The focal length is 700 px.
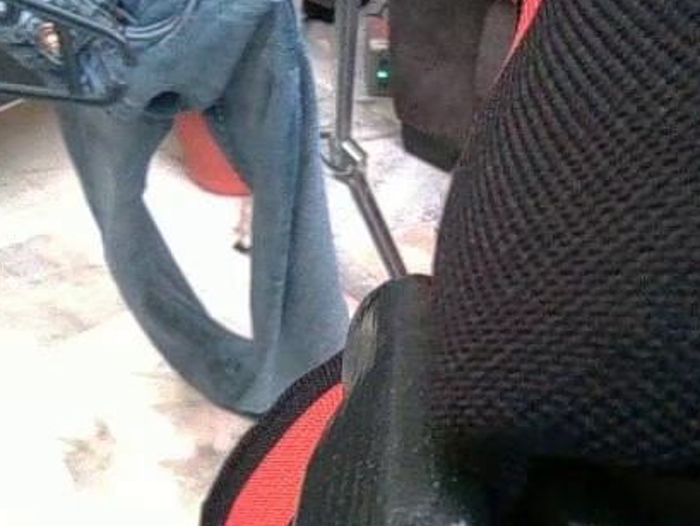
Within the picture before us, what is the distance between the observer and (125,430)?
1026 millimetres

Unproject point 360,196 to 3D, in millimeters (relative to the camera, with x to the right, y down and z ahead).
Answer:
(16, -95, 976)

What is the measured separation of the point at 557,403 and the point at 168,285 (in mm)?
878

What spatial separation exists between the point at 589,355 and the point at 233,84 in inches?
20.02

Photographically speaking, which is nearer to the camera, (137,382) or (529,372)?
(529,372)

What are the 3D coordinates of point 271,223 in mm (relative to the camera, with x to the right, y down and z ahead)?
(-64, -33, 584)

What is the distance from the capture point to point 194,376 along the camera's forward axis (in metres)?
0.972

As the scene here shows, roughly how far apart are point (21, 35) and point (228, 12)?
189mm

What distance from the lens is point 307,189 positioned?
0.574 meters

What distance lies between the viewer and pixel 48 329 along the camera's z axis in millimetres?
1146

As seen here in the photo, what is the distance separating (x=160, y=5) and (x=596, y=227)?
1.621 feet

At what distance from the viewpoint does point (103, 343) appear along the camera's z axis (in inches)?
44.46

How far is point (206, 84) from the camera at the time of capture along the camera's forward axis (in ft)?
1.732

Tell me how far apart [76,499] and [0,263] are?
1.564ft

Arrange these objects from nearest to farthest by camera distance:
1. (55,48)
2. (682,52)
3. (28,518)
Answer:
1. (682,52)
2. (55,48)
3. (28,518)

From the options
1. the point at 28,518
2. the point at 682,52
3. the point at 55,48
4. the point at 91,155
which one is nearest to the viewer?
the point at 682,52

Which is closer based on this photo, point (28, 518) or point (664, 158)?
point (664, 158)

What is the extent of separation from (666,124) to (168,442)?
1.035 m

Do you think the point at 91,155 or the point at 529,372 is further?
the point at 91,155

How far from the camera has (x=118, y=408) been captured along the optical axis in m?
1.051

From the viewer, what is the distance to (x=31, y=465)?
992mm

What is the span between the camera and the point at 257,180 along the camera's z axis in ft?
1.832

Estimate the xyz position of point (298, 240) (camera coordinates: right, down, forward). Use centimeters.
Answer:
(-4.4, -2.0, 61.8)
